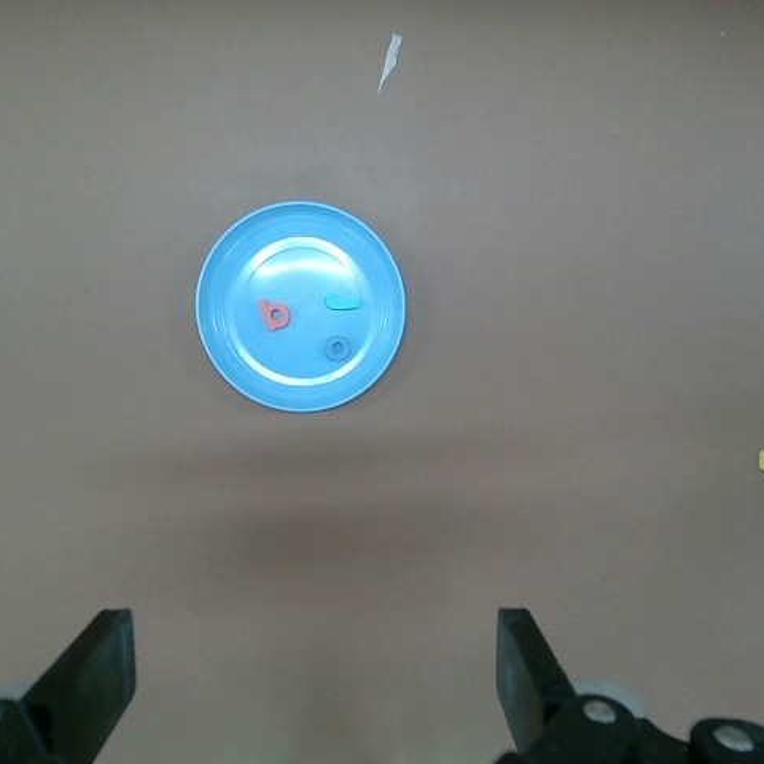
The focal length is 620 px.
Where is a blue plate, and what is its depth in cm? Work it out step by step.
Location: (274, 360)
Edge pixels: (301, 202), (301, 413)
Size in the image = 413 − 202 = 211 px
Actual size ≈ 19.8 cm
Distance from the camera = focal length × actual size ÷ size in the image = 620 × 19.8 ÷ 211 = 58.2 cm
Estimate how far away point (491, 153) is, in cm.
59.2
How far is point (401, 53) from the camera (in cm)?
57.6
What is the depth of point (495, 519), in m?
0.642
